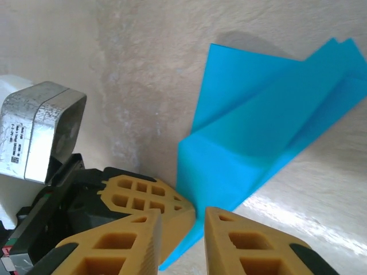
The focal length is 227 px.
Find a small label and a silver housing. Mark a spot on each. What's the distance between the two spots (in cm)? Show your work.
Small label: pixel (17, 143), depth ≈ 10.5 cm
Silver housing: pixel (40, 129), depth ≈ 10.3 cm
Difference in the image plane ≈ 1.4 cm
Depth difference = 10.5 − 10.3 = 0.2 cm
Distance = √(difference in the image plane² + depth difference²) = √(1.4² + 0.2²) = 1.4 cm
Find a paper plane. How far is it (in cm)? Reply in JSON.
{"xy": [258, 131], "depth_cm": 11.4}
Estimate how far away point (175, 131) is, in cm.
15.9
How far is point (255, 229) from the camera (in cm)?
7.2
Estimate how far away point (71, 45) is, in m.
0.22
